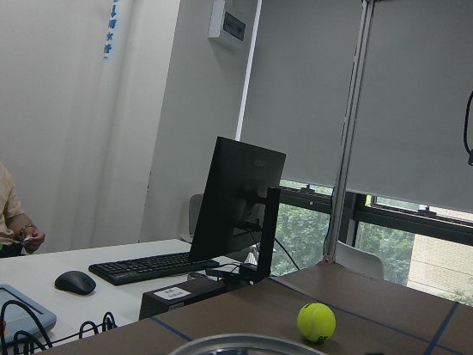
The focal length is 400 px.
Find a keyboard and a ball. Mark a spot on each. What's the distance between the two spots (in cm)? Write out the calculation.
Keyboard: at (120, 272), depth: about 114.8 cm
Ball: at (315, 318), depth: about 70.7 cm
Difference across the image: about 47.7 cm
Depth difference = 114.8 - 70.7 = 44.1 cm
Straight-line distance = sqrt(difference across the image^2 + depth difference^2) = sqrt(47.7^2 + 44.1^2) = 65.0 cm
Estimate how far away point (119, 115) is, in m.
2.400
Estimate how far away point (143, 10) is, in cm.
238.7
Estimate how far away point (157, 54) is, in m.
2.310
